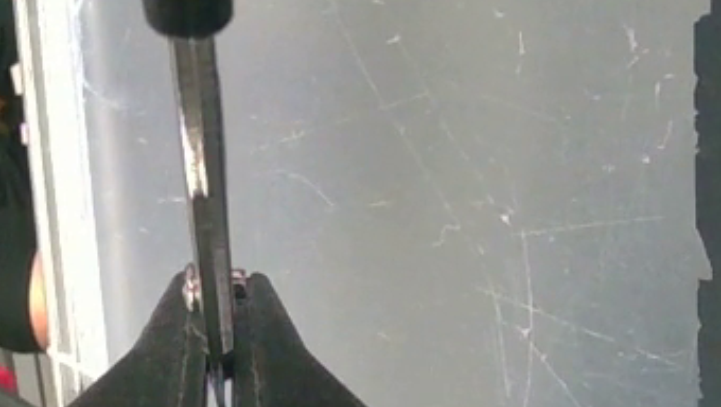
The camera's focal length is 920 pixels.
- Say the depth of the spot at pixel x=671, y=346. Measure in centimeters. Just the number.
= 31.5
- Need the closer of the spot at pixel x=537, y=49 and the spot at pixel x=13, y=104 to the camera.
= spot at pixel x=537, y=49
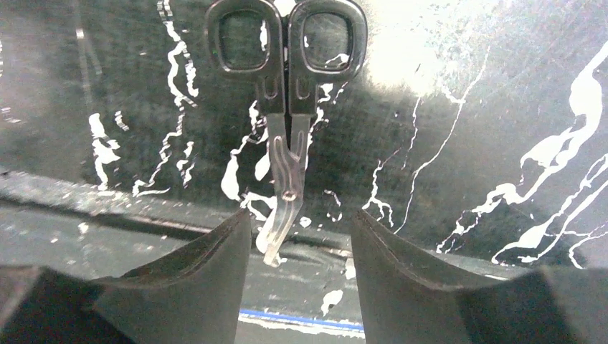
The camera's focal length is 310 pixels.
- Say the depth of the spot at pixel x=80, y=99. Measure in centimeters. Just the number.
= 13.8
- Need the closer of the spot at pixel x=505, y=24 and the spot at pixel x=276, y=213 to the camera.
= spot at pixel x=505, y=24
